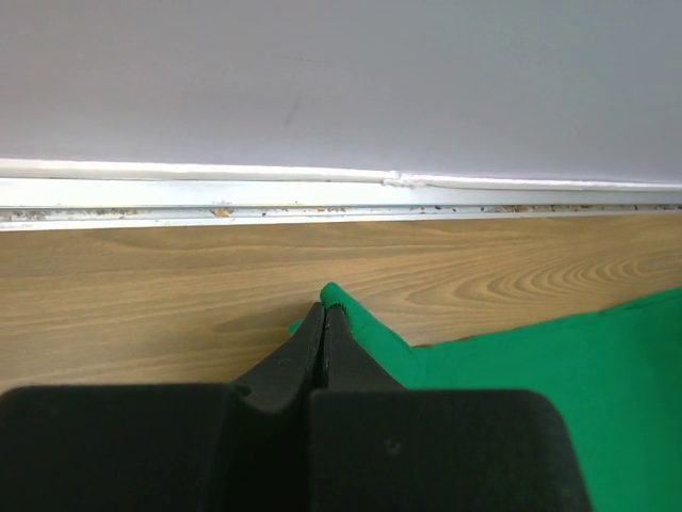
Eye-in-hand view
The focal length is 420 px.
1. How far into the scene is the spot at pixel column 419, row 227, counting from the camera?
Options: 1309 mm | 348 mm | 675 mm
348 mm
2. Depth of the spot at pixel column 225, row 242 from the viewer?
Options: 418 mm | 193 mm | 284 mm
284 mm
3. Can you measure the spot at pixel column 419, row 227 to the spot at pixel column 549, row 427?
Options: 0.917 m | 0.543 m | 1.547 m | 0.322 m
0.322 m
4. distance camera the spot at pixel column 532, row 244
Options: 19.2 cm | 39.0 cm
39.0 cm
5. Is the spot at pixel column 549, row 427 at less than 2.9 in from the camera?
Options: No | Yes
Yes
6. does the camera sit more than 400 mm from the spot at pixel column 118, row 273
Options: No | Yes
No
